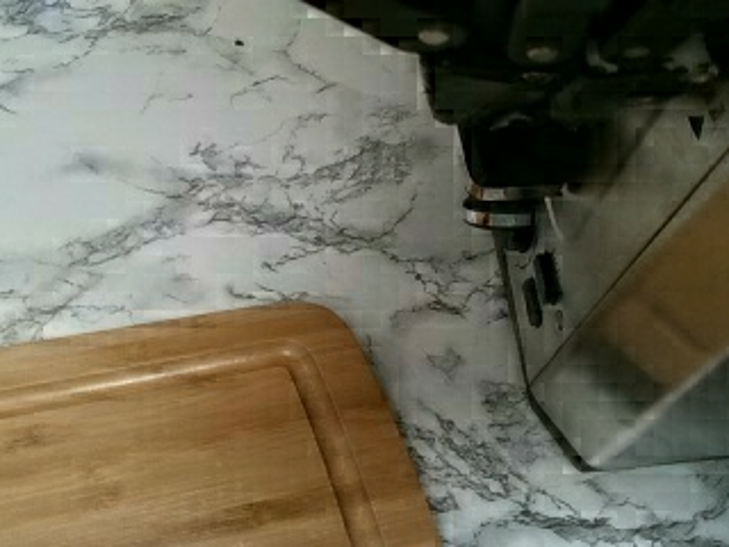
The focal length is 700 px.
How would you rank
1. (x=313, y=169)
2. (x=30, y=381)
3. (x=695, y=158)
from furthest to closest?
1. (x=313, y=169)
2. (x=30, y=381)
3. (x=695, y=158)

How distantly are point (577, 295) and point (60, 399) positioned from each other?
16.1 centimetres

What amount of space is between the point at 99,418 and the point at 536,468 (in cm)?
14.6

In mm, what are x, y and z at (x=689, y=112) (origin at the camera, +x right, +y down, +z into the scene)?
(63, -31, 134)

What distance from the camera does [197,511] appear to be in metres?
0.211

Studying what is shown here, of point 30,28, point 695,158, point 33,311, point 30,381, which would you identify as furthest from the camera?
point 30,28

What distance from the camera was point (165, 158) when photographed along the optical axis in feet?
0.976

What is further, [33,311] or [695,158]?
[33,311]

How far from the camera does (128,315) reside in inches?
10.29

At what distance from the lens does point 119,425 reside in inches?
8.75

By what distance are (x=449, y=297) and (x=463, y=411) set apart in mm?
46

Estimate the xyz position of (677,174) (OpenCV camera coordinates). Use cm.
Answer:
(6.3, -2.0, 14.1)

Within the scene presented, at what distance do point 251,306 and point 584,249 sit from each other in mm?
118

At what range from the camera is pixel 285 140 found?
1.006 feet

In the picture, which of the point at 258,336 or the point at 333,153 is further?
the point at 333,153

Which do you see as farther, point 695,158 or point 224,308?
point 224,308

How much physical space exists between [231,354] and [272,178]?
0.090m

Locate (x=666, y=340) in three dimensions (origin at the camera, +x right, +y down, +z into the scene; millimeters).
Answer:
(71, 16, 164)

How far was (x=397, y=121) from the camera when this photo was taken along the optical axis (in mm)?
315

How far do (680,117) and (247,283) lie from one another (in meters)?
0.175

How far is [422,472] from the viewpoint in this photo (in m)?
0.240

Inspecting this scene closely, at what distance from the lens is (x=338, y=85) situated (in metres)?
0.324

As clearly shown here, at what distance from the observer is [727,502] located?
24.1cm
